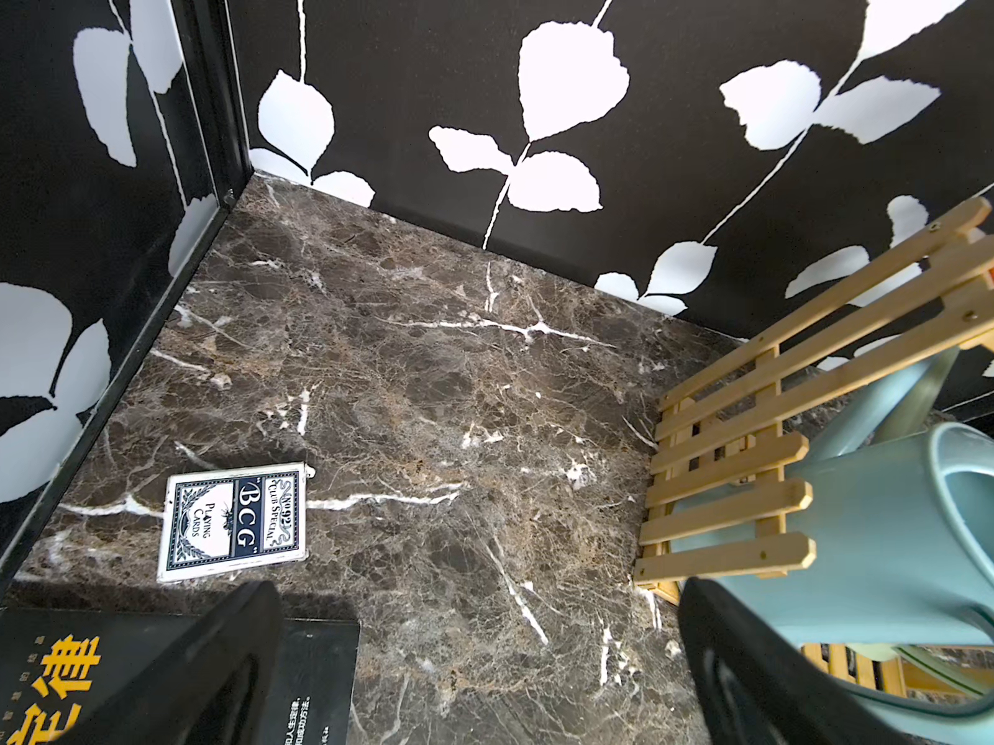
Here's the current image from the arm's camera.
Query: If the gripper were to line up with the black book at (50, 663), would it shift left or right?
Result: I'd say left.
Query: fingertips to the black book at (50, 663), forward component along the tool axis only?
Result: Roughly 0.076 metres ahead of the tips.
